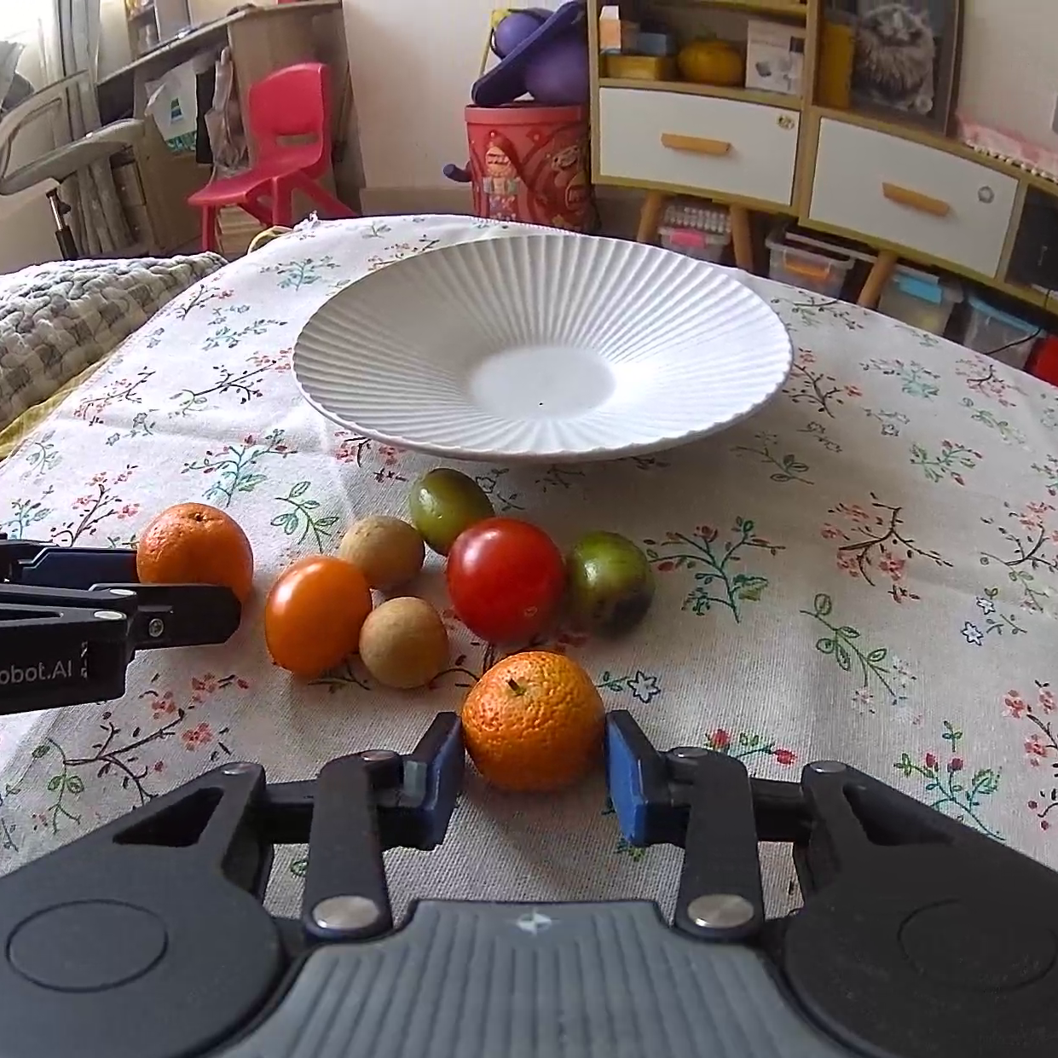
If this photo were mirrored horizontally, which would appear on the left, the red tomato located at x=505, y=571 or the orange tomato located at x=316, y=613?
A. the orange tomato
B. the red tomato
B. the red tomato
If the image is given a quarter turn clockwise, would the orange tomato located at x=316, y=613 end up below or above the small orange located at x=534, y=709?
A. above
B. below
A. above
